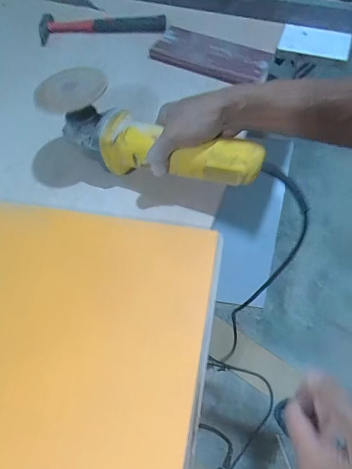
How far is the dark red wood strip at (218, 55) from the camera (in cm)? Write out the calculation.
Edges: (154, 43), (268, 74)
Real size across the line of sight ≈ 20.5 cm
Size in pixels = √((268 − 154)² + (74 − 43)²) = 118 px
Focal length ≈ 350 px
Depth = focal length × real size / size in pixels = 350 × 20.5 / 118 = 60.8 cm
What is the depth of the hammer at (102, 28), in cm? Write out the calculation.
Edges: (39, 29), (165, 29)
Real size across the line of sight ≈ 24.2 cm
Size in pixels = 165 − 39 = 126 px
Depth = focal length × real size / size in pixels = 350 × 24.2 / 126 = 67.2 cm
